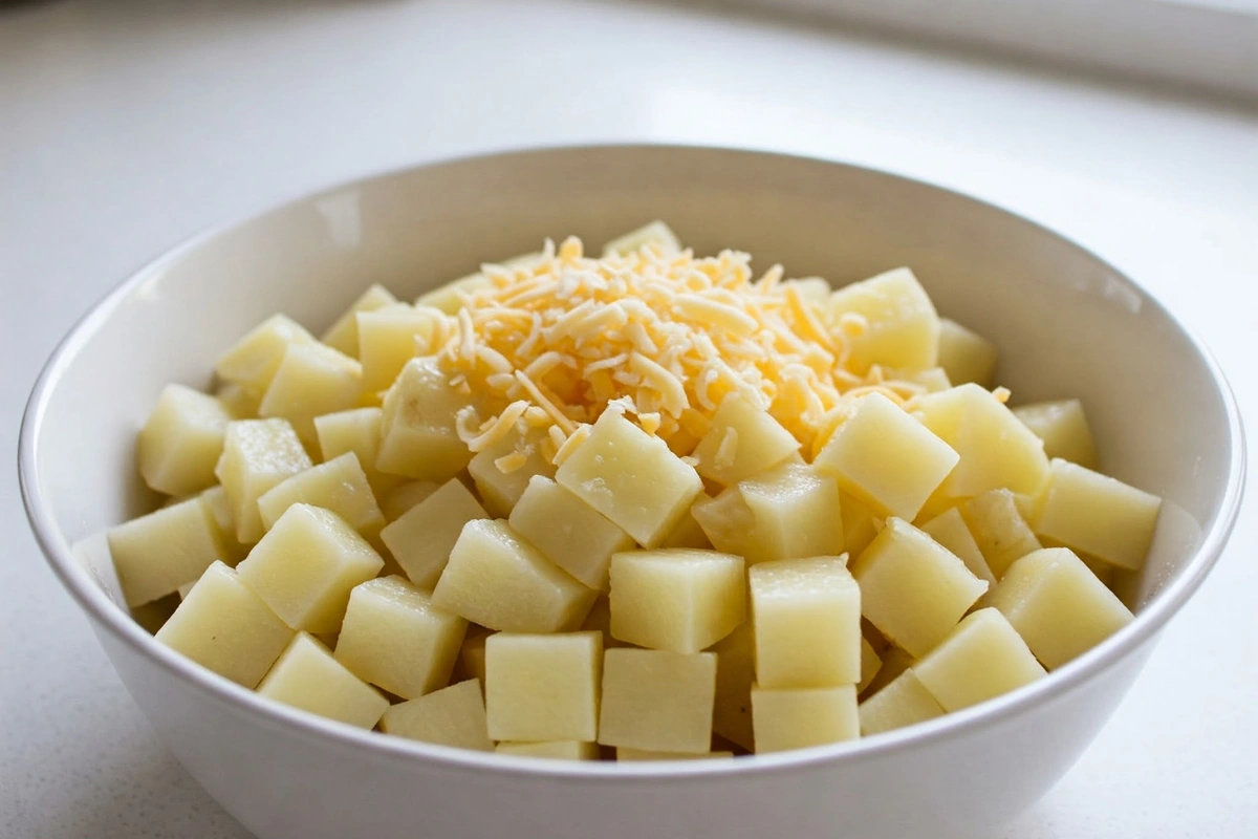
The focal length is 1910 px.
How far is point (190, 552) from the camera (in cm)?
44.7
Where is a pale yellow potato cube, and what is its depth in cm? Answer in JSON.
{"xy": [508, 582], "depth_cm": 40.7}
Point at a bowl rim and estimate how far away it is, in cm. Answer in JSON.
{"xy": [590, 768], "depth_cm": 33.4}
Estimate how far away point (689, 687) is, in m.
0.389
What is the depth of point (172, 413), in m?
0.478
